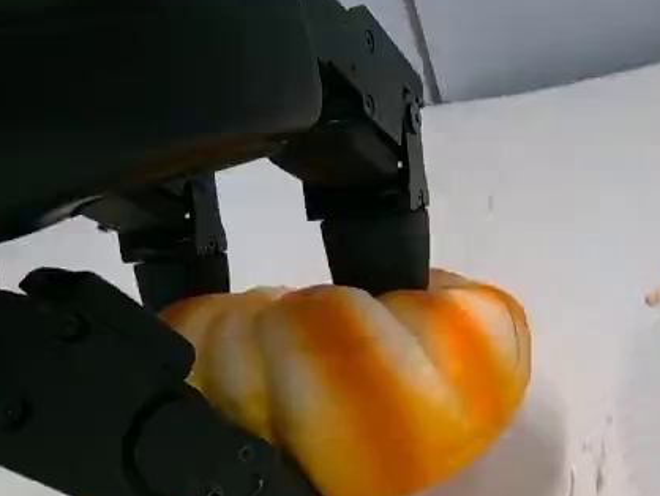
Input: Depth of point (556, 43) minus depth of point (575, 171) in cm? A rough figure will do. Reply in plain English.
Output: Around 11 centimetres, I think.
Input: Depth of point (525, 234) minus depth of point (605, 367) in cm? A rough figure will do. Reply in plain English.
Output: Around 8 centimetres, I think.
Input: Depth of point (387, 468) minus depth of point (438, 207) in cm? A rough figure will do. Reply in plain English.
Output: Around -19 centimetres, I think.
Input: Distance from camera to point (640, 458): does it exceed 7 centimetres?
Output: Yes.
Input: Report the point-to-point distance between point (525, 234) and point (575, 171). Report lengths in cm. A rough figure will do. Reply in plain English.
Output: Best guess: 6 centimetres.
